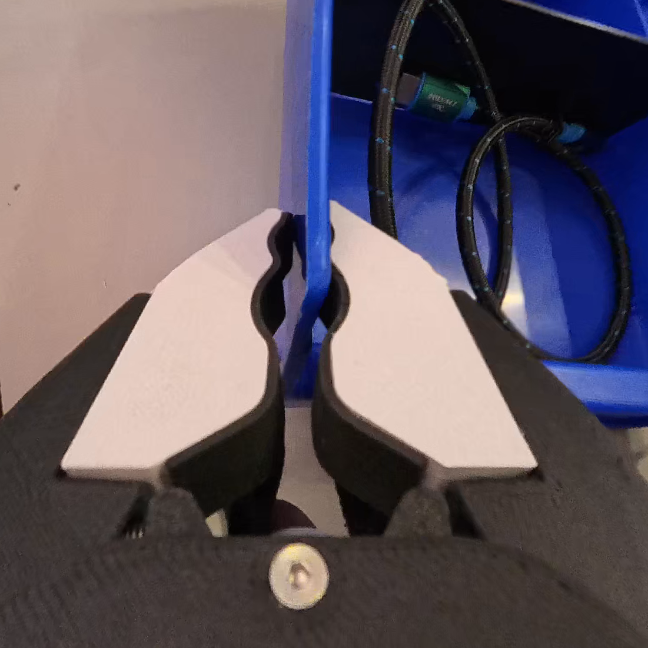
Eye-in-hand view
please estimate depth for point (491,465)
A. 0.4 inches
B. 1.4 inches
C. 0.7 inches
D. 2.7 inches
D
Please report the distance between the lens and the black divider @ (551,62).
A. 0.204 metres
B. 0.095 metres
A
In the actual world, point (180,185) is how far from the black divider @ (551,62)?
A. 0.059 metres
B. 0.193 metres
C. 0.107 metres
B
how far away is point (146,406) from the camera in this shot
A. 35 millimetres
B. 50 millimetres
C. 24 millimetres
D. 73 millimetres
D
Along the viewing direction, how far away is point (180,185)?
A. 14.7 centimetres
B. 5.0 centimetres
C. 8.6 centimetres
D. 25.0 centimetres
D
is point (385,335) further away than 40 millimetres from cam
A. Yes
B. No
A
